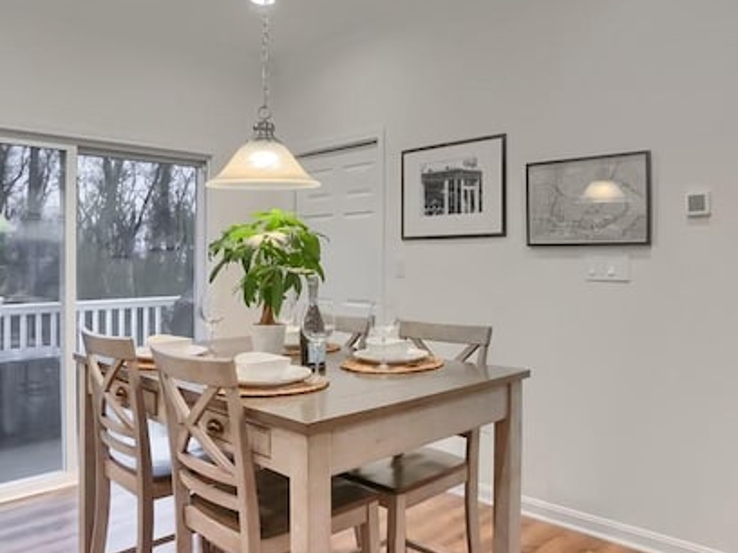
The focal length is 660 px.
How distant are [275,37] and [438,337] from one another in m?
2.57

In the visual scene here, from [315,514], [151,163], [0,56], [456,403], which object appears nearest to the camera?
[315,514]

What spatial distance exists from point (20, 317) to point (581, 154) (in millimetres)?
3091

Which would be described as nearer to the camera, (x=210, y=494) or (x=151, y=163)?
(x=210, y=494)

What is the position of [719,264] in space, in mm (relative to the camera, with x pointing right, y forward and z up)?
(1409, 2569, 48)

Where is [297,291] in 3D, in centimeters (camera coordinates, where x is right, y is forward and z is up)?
(-25, 236, -5)

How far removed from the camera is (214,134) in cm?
441

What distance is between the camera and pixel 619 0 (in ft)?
9.36

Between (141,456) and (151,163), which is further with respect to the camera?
(151,163)

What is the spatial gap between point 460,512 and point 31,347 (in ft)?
8.23

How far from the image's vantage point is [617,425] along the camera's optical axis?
2919 mm

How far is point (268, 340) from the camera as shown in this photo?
2309 millimetres

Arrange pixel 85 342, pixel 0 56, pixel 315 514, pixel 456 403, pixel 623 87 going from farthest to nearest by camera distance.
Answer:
pixel 0 56 → pixel 623 87 → pixel 85 342 → pixel 456 403 → pixel 315 514

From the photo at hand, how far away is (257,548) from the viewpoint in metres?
1.71

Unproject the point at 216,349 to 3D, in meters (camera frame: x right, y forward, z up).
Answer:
(-0.53, 2.32, -0.25)

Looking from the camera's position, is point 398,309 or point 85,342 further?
point 398,309

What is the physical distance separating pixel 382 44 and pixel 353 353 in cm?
220

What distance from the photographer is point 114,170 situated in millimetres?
4100

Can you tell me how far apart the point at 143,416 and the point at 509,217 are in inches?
78.7

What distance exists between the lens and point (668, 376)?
2745 millimetres

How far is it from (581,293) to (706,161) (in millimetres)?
790

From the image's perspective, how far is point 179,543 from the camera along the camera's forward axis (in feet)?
6.42

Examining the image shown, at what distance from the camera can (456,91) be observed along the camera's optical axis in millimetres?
3522
